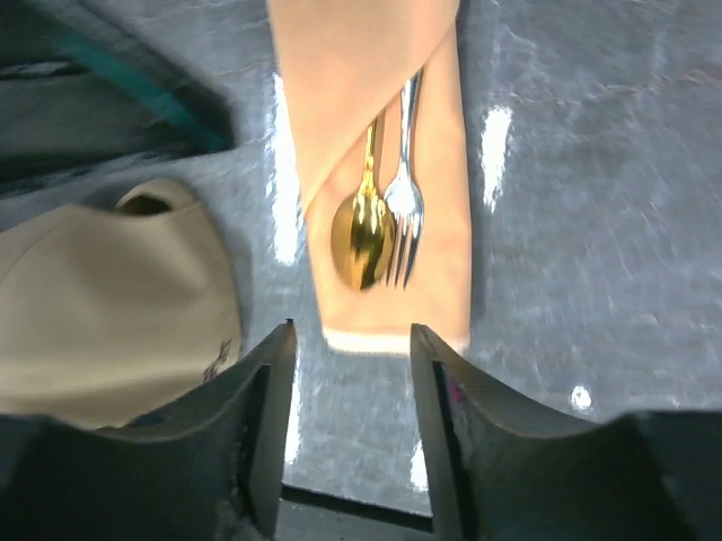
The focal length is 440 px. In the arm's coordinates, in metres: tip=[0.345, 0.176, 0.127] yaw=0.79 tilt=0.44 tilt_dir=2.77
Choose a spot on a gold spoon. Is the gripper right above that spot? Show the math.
Gold spoon: pixel (364, 225)
Where the gripper would land: (388, 228)
Gap right in the picture ≈ -0.013 m
Gap up in the picture ≈ 0.001 m
Picture right, in the arm's axes = (cos(yaw), sin(yaw)) = (cos(0.79), sin(0.79)) = (0.704, 0.710)
Picture up, in the arm's axes = (-sin(yaw), cos(yaw)) = (-0.710, 0.704)
Move = gap right × picture right + gap up × picture up = -0.013 × (0.704, 0.710) + 0.001 × (-0.710, 0.704) = (-0.010, -0.009) m
New position = tip + move = (0.345, 0.176) + (-0.010, -0.009) = (0.335, 0.167) m
Distance to move = √((-0.010)² + (-0.009)²) = 0.013 m
Lined up (within 0.02 m)? 0.013 < 0.02, so yes
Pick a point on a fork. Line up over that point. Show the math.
Fork: pixel (402, 196)
Where the gripper would land: (388, 228)
Gap right in the picture ≈ 0.006 m
Gap up in the picture ≈ 0.016 m
Picture right, in the arm's axes = (cos(yaw), sin(yaw)) = (cos(0.79), sin(0.79)) = (0.704, 0.710)
Picture up, in the arm's axes = (-sin(yaw), cos(yaw)) = (-0.710, 0.704)
Move = gap right × picture right + gap up × picture up = 0.006 × (0.704, 0.710) + 0.016 × (-0.710, 0.704) = (-0.007, 0.016) m
New position = tip + move = (0.345, 0.176) + (-0.007, 0.016) = (0.338, 0.192) m
Distance to move = √((-0.007)² + 0.016²) = 0.017 m
Lined up before the move (within 0.02 m)? 0.017 < 0.02, so yes
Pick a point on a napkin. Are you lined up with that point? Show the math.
Napkin: pixel (350, 55)
Where the gripper would land: (388, 228)
Gap right in the picture ≈ -0.018 m
Gap up in the picture ≈ 0.084 m
Picture right, in the arm's axes = (cos(yaw), sin(yaw)) = (cos(0.79), sin(0.79)) = (0.704, 0.710)
Picture up, in the arm's axes = (-sin(yaw), cos(yaw)) = (-0.710, 0.704)
Move = gap right × picture right + gap up × picture up = -0.018 × (0.704, 0.710) + 0.084 × (-0.710, 0.704) = (-0.072, 0.046) m
New position = tip + move = (0.345, 0.176) + (-0.072, 0.046) = (0.273, 0.222) m
Distance to move = √((-0.072)² + 0.046²) = 0.085 m
Lined up (within 0.02 m)? 0.085 ≥ 0.02, so no
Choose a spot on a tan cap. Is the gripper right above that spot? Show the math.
Tan cap: pixel (119, 304)
Where the gripper would land: (388, 228)
Gap right in the picture ≈ -0.134 m
Gap up in the picture ≈ -0.032 m
Picture right, in the arm's axes = (cos(yaw), sin(yaw)) = (cos(0.79), sin(0.79)) = (0.704, 0.710)
Picture up, in the arm's axes = (-sin(yaw), cos(yaw)) = (-0.710, 0.704)
Move = gap right × picture right + gap up × picture up = -0.134 × (0.704, 0.710) + (-0.032) × (-0.710, 0.704) = (-0.072, -0.118) m
New position = tip + move = (0.345, 0.176) + (-0.072, -0.118) = (0.273, 0.058) m
Distance to move = √((-0.072)² + (-0.118)²) = 0.138 m
Lined up (within 0.02 m)? 0.138 ≥ 0.02, so no
